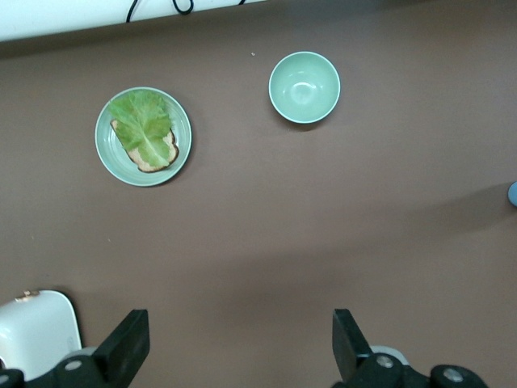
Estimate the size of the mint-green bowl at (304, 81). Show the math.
True size ~ 13.2 cm
Edges: (304, 52), (304, 123)
Size in pixels = 123 - 52 = 71 px
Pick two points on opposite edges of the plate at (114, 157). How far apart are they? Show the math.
True size ~ 19.9 cm
Edges: (95, 136), (191, 136)
Size in pixels = 191 - 95 = 96 px
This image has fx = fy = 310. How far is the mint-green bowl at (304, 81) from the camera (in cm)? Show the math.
Depth = focal length * true size / size in pixels = 310 * 13.2 / 71 = 57.6 cm
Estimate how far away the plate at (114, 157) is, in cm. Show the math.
Depth = focal length * true size / size in pixels = 310 * 19.9 / 96 = 64.3 cm
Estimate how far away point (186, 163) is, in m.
0.66
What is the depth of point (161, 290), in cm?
67.0
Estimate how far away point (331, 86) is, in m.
0.60
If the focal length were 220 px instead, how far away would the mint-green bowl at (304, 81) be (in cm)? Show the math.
Depth = focal length * true size / size in pixels = 220 * 13.2 / 71 = 40.9 cm
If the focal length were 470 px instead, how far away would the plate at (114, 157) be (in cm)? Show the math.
Depth = focal length * true size / size in pixels = 470 * 19.9 / 96 = 97.4 cm
